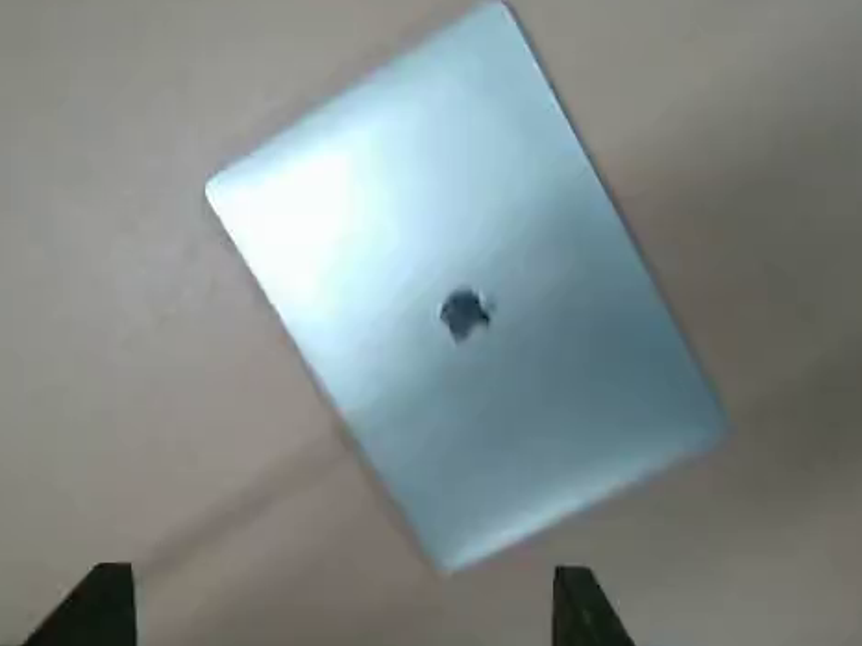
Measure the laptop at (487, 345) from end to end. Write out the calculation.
Physical span ≈ 31.5 cm
Edge pixels: (351, 89), (575, 511)
Span in pixels = √((575 − 351)² + (511 − 89)²) = 478 px
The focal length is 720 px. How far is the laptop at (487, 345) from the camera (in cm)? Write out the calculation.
Distance = focal length × physical span / span in pixels = 720 × 31.5 / 478 = 47.4 cm
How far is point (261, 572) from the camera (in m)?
0.522
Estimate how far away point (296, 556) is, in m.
0.516
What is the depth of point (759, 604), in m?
0.498
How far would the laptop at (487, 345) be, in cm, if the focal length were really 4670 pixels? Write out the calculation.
Distance = focal length × physical span / span in pixels = 4670 × 31.5 / 478 = 307.8 cm
